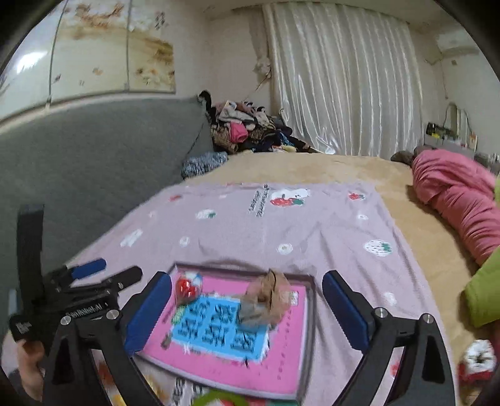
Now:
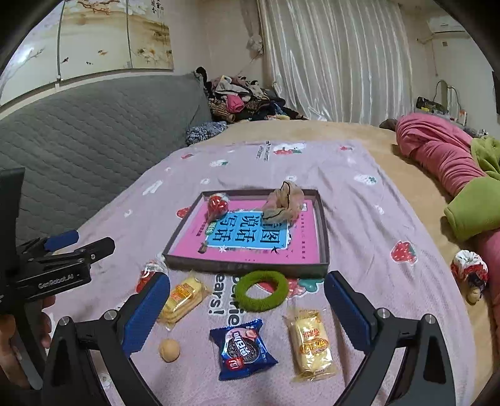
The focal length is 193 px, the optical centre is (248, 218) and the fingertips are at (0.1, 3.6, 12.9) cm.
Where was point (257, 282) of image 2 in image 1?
[219, 399]
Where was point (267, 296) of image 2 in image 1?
out of view
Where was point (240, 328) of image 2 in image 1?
out of view
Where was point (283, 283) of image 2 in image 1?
out of view
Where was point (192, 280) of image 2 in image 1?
[150, 378]
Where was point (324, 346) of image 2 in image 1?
out of view
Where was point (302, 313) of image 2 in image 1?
out of view
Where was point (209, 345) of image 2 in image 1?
out of view
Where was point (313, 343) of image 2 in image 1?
out of view
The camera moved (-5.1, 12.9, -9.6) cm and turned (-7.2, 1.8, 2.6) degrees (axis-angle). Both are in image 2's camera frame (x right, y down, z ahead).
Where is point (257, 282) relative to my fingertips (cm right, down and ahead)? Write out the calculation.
Same point in image 1: (219, 399)
Lens distortion: too large to triangulate
Estimated depth ≈ 30.5 cm
Right of the camera ≈ 1.5 cm
Down from the camera ≈ 10.7 cm
From the fingertips = (right, down, depth) − fingertips = (1.5, 10.7, 30.5) − (0.1, 3.6, 12.9) = (1.4, 7.1, 17.6) cm
Between the fingers? no
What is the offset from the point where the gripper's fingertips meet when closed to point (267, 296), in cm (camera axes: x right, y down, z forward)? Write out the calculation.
Same point in image 1: out of view, so can't triangulate
Estimated depth ≈ 25.8 cm
Right of the camera ≈ 2.8 cm
Down from the camera ≈ 11.2 cm
From the fingertips = (right, down, depth) − fingertips = (2.8, 11.2, 25.8) − (0.1, 3.6, 12.9) = (2.7, 7.6, 12.9) cm
Between the fingers? no
